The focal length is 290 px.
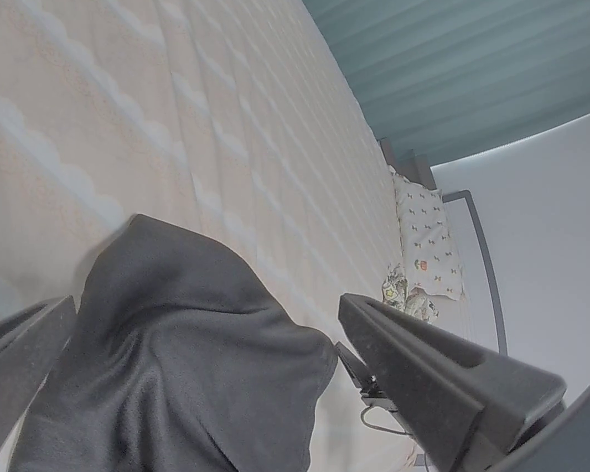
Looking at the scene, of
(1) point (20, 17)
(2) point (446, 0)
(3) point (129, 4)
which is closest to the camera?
(1) point (20, 17)

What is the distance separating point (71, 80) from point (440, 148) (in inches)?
89.63

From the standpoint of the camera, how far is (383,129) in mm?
1872

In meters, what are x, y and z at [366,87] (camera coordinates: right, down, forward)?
(0.463, -0.843, 1.588)

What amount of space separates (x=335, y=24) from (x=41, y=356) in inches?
65.35

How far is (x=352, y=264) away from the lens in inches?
24.40

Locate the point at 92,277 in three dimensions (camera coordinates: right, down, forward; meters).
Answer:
(-0.104, 0.028, 0.130)

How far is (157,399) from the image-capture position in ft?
0.449

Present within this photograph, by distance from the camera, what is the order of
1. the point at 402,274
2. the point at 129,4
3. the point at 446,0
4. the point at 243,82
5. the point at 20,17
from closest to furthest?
the point at 20,17
the point at 129,4
the point at 243,82
the point at 402,274
the point at 446,0

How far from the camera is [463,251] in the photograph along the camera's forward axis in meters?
1.655

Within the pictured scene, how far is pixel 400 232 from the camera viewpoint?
1543 millimetres

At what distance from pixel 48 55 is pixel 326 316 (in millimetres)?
454

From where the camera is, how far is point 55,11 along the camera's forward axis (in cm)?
10.4

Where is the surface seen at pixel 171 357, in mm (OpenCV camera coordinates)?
(-64, 71, 150)

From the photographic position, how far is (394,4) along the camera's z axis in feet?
3.795

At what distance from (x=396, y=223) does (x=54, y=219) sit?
149.7 centimetres

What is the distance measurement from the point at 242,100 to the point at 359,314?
0.295 meters

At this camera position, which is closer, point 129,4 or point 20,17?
point 20,17

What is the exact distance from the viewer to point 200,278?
0.590 ft

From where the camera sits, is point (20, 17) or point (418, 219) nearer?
point (20, 17)

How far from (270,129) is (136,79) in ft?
0.735

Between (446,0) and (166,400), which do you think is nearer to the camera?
(166,400)

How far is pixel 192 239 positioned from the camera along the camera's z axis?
0.180m
